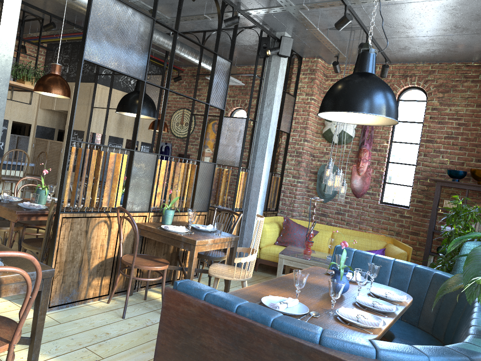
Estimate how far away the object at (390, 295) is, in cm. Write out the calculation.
Edge pixels: (370, 291), (407, 298)
Physical size ≈ 27.4 cm
Apparent size = √((407 - 370)² + (298 - 291)²) = 38 px
Focal length ≈ 410 px
Depth = focal length × physical size / apparent size = 410 × 27.4 / 38 = 295.6 cm
